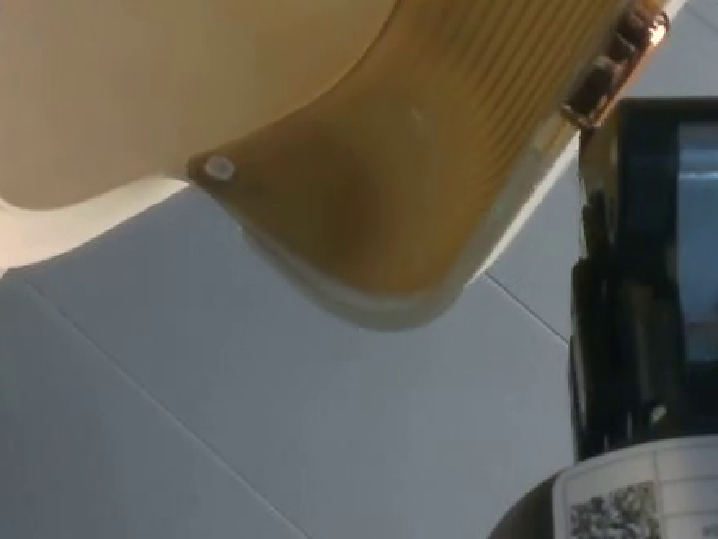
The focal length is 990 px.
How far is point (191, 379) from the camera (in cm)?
130.6
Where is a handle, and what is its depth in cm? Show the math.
Position in the image: (620, 46)
Opposite edges: (569, 121), (657, 6)
Size in pixels = sqrt((657 - 569)**2 + (121 - 6)**2) = 145 px
Real size ~ 4.2 cm
Distance from the camera = focal length * real size / size in pixels = 990 * 4.2 / 145 = 28.7 cm
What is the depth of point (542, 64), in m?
0.354
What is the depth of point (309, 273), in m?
0.399
